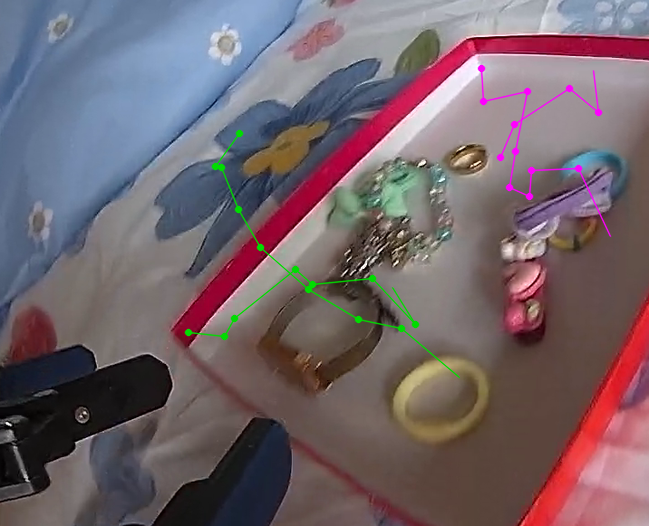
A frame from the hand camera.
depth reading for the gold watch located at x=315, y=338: 27 cm
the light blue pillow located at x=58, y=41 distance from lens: 73 cm
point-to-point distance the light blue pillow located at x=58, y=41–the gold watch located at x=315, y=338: 72 cm
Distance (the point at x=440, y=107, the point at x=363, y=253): 14 cm
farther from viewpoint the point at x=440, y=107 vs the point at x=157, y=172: the point at x=157, y=172
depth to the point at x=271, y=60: 67 cm
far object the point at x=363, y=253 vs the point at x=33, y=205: the point at x=33, y=205
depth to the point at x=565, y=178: 26 cm
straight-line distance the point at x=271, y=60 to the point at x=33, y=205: 34 cm
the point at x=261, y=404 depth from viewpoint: 25 cm
